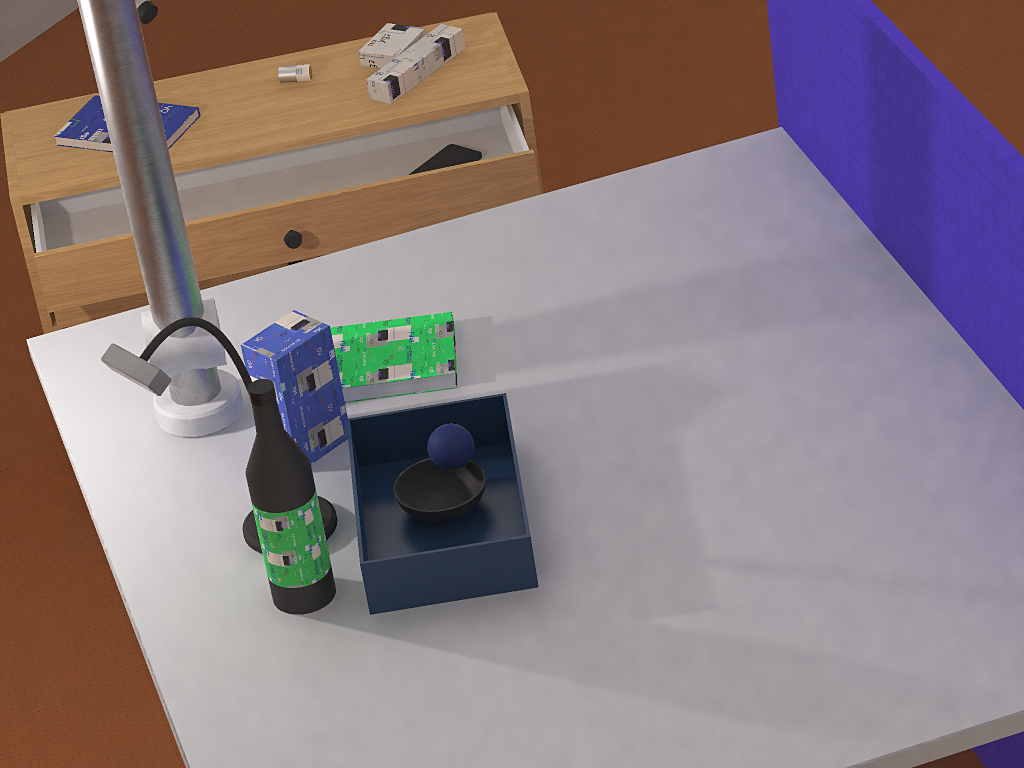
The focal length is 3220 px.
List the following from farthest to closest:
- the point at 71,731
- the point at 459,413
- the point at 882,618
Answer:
1. the point at 71,731
2. the point at 459,413
3. the point at 882,618

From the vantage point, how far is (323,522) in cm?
389.4

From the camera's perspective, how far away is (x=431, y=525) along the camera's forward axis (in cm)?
388.6

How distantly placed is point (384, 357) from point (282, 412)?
237 mm

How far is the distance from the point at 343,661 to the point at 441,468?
0.344m

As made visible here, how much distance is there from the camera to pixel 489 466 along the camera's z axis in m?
3.971

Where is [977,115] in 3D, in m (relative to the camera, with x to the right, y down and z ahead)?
(0.555, -0.320, 3.837)

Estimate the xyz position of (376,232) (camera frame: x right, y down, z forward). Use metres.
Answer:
(-0.206, -0.230, 4.881)

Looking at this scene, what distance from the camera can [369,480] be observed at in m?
3.979

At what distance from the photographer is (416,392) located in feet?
13.546

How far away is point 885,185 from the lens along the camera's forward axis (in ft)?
13.763

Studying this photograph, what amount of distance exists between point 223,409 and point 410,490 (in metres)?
0.315

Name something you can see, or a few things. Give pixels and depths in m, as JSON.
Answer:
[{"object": "book", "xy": [396, 357], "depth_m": 4.161}, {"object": "ball", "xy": [450, 447], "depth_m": 3.881}]

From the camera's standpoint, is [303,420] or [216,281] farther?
[216,281]

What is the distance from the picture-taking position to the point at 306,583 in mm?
3756

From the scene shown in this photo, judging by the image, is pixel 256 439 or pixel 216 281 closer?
pixel 256 439

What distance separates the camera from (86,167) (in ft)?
16.274

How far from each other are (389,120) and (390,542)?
1245 millimetres
